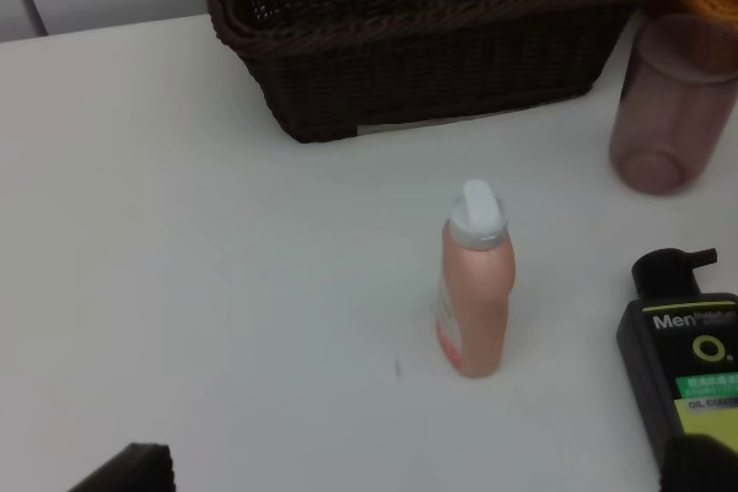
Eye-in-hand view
Q1. In the approach direction, what's the distance between the fingertips and the dark basket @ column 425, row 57 (mm)?
A1. 401

Q2. how far is the pink bottle @ column 474, row 290 away from the gripper tips
Use mm.
A2. 237

Q3. Please give the horizontal and the vertical move that line up the jaws with the dark basket. Use mm. Count right and up as positive.
A3. [18, 20]

Q4. How far am I from the pump bottle @ column 707, row 376, measured at the fingertips (mm)?
A4. 290

Q5. In the photo, does the cup appear to the left of the hand?
A5. no

